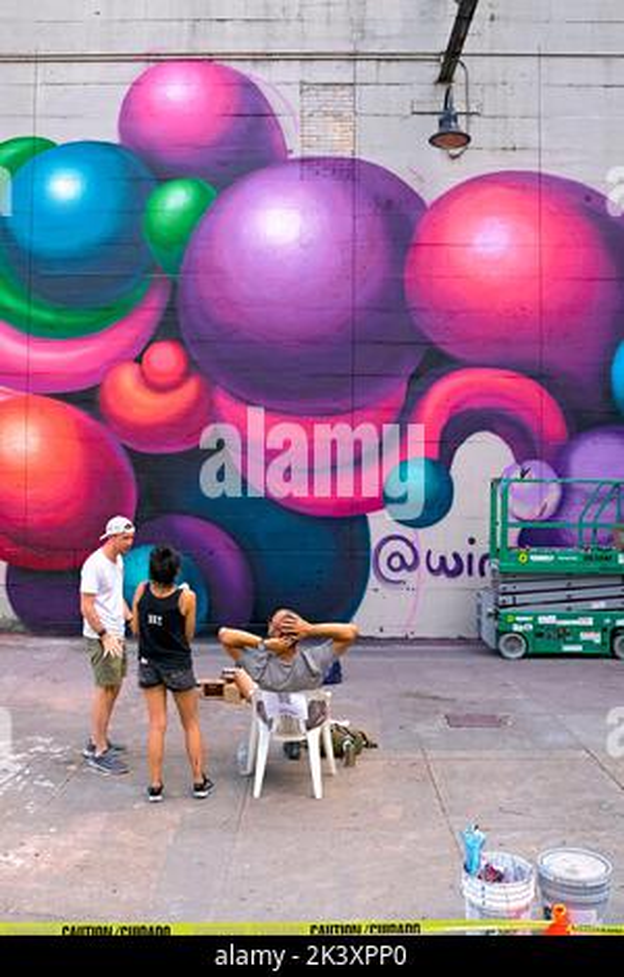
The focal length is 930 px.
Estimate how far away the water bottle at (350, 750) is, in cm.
657.8
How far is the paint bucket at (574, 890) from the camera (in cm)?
358.8
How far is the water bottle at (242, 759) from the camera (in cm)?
655.1
